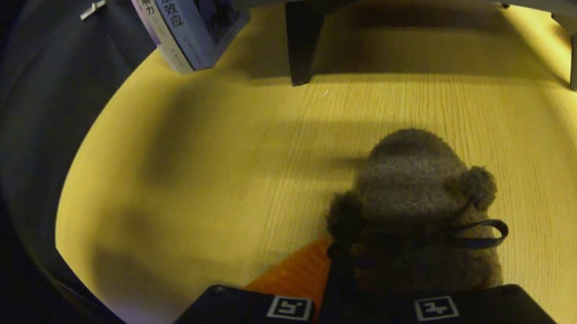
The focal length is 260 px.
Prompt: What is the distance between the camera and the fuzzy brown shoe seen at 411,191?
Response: 12 centimetres

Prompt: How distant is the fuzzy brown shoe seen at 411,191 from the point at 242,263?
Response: 14 centimetres

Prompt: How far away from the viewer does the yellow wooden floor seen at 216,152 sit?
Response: 24 centimetres

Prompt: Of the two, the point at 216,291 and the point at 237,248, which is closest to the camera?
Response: The point at 216,291

